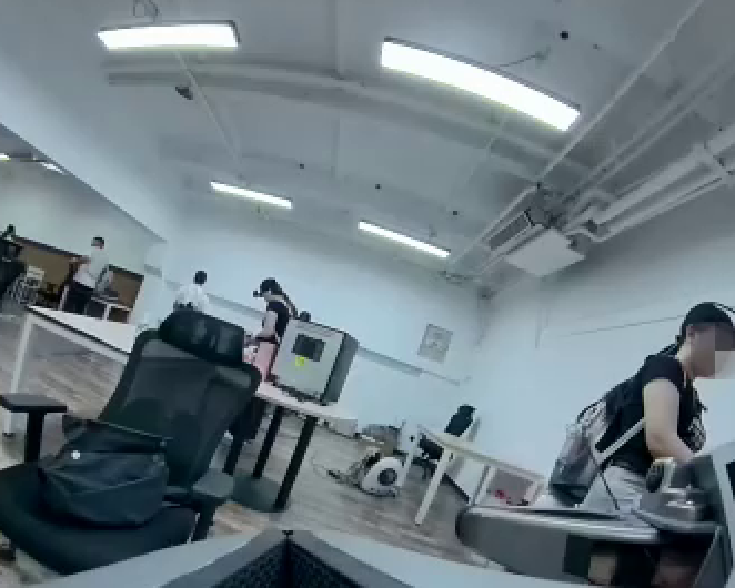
farther from camera (the spot at pixel (309, 360) vs the spot at pixel (403, 329)): The spot at pixel (403, 329).
distance from camera to the spot at pixel (18, 575): 0.46 meters.
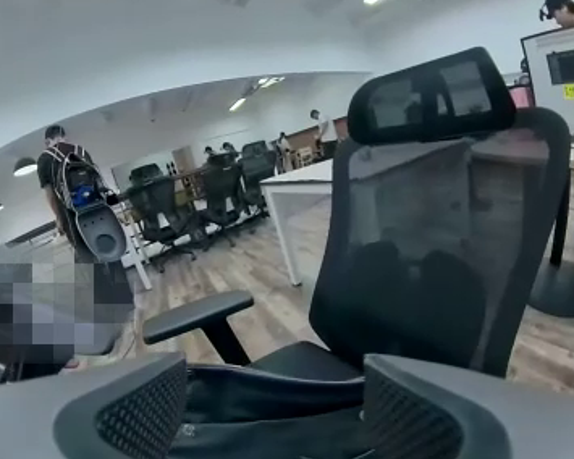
farther from camera (the spot at pixel (440, 336) vs the spot at pixel (411, 107)): The spot at pixel (411, 107).
distance from camera to the spot at pixel (73, 65): 2.16 meters.
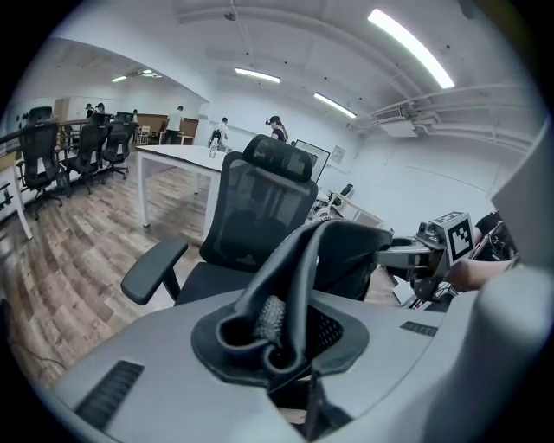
farther from camera (the spot at pixel (177, 271) vs the spot at pixel (310, 144)): The spot at pixel (310, 144).
distance from camera to the spot at pixel (271, 169): 0.66 meters.
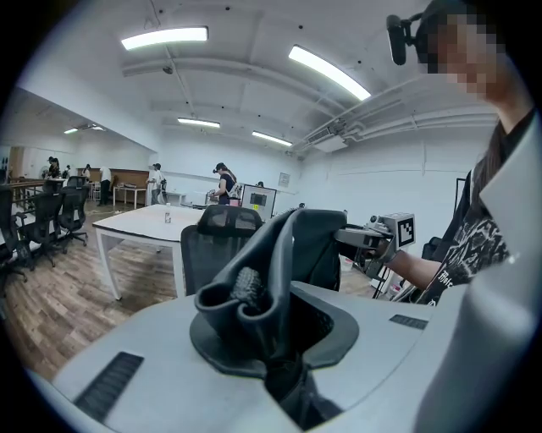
farther from camera (the spot at pixel (261, 175) vs the spot at pixel (199, 271)): The spot at pixel (261, 175).
distance from camera to the spot at pixel (333, 183): 3.69 meters.
